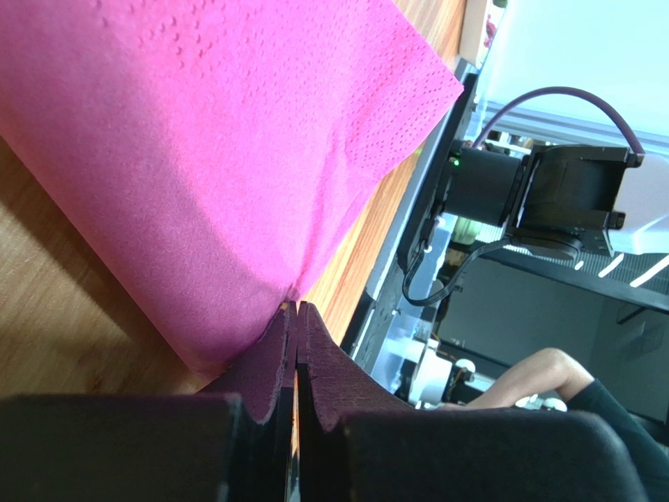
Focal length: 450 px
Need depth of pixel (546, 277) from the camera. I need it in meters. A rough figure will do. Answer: 4.31m
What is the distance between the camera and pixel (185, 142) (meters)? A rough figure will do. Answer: 0.07m
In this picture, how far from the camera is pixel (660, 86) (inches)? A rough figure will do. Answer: 24in
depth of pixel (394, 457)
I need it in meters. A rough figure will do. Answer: 0.03m
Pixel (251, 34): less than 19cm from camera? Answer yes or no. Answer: yes
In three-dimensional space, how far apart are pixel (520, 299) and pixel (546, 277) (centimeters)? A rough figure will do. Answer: 31cm
